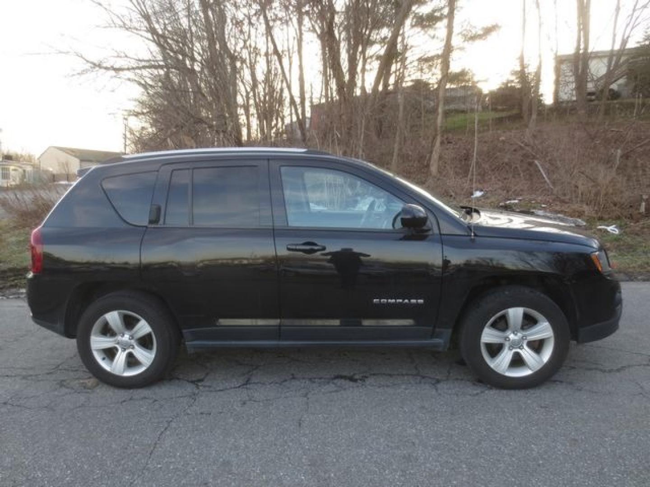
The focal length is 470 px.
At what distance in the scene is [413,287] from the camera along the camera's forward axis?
11.6ft

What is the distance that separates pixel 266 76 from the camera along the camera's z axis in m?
11.8

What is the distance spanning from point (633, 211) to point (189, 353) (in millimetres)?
10198

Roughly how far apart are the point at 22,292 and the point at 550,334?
22.5 ft

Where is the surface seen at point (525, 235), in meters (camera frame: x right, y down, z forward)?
(1.52, -0.06, 3.56)

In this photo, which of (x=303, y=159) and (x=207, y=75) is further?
(x=207, y=75)

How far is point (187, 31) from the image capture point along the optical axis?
1160cm

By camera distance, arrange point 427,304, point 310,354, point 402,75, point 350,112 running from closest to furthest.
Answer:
point 427,304 → point 310,354 → point 350,112 → point 402,75

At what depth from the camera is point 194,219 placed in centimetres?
368

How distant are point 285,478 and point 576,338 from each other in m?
2.46

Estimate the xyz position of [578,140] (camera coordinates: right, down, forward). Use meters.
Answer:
(7.15, -2.90, 13.29)

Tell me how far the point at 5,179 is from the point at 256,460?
220 ft

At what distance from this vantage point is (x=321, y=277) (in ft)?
11.7

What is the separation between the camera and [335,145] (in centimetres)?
1123

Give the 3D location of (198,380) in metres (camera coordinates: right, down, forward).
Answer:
(-1.05, 1.13, 3.89)

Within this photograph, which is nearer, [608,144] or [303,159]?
[303,159]

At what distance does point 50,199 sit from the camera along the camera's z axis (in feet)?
47.1

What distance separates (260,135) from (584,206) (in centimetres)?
792

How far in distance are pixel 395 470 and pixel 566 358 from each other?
7.05 ft

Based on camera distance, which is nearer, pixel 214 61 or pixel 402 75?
pixel 214 61

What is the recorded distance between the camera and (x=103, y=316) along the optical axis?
3.68 metres

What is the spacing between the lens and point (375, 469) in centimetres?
268

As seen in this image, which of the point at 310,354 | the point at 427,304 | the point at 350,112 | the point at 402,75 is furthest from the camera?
the point at 402,75
